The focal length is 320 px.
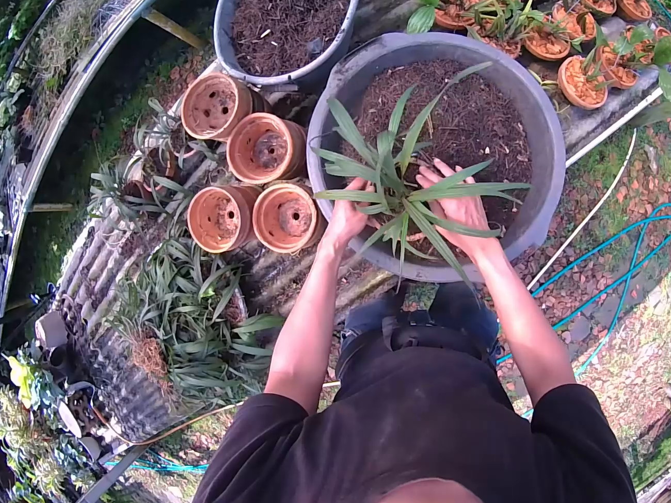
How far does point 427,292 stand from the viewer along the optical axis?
1.38 metres

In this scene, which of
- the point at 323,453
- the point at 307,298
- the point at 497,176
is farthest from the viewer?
the point at 497,176

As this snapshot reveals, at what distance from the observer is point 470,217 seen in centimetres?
46.1

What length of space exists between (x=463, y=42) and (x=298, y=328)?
2.125ft

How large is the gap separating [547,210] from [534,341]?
11.79 inches

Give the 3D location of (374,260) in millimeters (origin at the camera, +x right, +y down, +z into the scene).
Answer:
(78, 17, 625)

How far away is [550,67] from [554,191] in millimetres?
449

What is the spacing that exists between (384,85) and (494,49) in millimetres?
262

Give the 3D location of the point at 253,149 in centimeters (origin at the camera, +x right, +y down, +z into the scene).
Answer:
(-20.1, -24.2, 71.8)

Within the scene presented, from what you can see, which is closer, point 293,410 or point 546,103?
point 293,410

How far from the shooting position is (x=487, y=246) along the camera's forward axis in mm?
461

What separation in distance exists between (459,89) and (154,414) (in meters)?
1.69

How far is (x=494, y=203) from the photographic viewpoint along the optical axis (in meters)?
0.64

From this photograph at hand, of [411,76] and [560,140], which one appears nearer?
[560,140]

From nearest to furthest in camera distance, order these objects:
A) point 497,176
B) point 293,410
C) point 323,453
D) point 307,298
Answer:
point 323,453
point 293,410
point 307,298
point 497,176

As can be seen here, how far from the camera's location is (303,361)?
1.409 feet

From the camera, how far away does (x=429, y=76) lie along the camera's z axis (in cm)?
60.9

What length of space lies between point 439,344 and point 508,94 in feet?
1.85

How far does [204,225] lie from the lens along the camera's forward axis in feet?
2.41

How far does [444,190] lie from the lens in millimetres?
429

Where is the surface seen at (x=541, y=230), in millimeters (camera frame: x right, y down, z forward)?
(406, -44, 535)

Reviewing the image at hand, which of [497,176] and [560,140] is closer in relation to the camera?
[560,140]

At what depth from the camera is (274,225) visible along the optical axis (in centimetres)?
73.8
